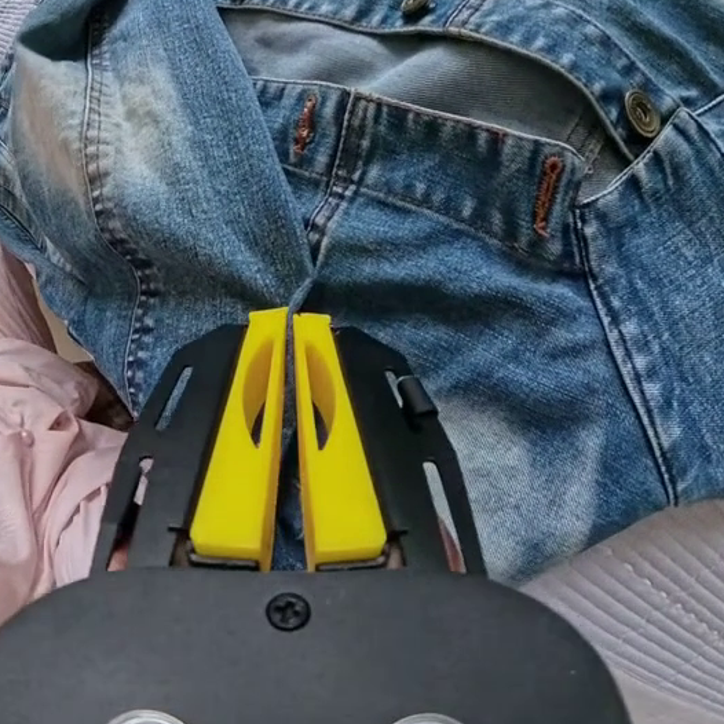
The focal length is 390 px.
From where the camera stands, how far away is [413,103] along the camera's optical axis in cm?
14.7

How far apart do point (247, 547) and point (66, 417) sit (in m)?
0.47

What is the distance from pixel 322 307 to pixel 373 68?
121mm

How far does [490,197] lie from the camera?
14.6 cm

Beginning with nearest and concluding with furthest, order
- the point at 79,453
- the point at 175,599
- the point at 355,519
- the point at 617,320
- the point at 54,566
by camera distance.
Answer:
the point at 175,599, the point at 355,519, the point at 617,320, the point at 54,566, the point at 79,453

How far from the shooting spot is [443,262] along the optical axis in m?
0.15

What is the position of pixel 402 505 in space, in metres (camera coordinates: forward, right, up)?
(0.070, 0.008, -0.027)

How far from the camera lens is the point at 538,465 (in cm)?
15.4

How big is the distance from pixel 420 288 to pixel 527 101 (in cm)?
9.3

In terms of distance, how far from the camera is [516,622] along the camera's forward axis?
0.05 metres

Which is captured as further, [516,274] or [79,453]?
[79,453]

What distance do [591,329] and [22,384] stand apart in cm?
57.2

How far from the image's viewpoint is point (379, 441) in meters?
0.08

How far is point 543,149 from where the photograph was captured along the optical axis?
127 millimetres

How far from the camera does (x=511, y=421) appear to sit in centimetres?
15.7

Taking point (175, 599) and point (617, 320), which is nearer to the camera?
point (175, 599)

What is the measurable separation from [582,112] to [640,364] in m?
0.10

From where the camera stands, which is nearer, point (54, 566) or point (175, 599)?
point (175, 599)

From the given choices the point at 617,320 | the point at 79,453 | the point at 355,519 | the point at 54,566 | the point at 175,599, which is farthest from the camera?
the point at 79,453

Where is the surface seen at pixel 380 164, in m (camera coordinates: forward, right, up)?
(0.155, 0.010, 0.085)

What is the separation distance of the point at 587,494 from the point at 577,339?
6.2 centimetres

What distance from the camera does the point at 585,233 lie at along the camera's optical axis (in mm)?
140

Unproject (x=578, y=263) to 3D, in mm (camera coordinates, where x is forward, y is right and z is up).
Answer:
(146, 91, 38)
